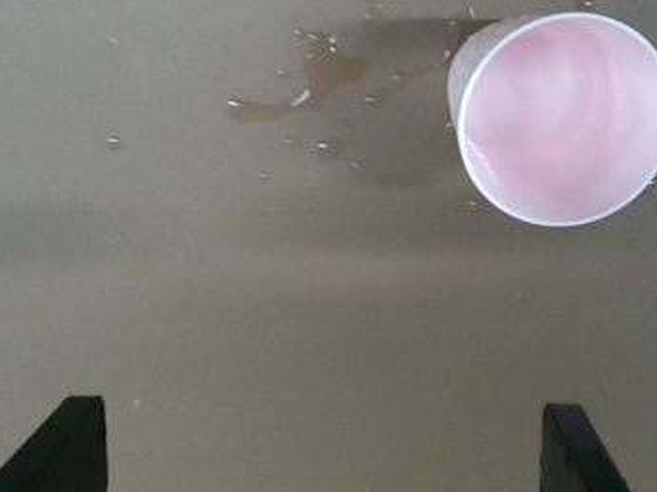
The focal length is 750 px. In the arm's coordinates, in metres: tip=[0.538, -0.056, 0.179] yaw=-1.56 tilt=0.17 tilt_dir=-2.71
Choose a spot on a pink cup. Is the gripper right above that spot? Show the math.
Pink cup: at (564, 98)
Spot straight below the gripper: (320, 197)
Offset right in the image ≈ 0.110 m
Offset up in the image ≈ 0.046 m
Image right, in the arm's axes = (cos(yaw), sin(yaw)) = (cos(-1.56), sin(-1.56)) = (0.011, -1.000)
Image up, in the arm's axes = (-sin(yaw), cos(yaw)) = (1.000, 0.011)
Move = offset right × image right + offset up × image up = 0.110 × (0.011, -1.000) + 0.046 × (1.000, 0.011) = (0.047, -0.109) m
New position = tip + move = (0.538, -0.056) + (0.047, -0.109) = (0.585, -0.165) m
Length of the move = √(0.047² + (-0.109)²) = 0.119 m
Lined up (within 0.02 m)? 0.119 ≥ 0.02, so no
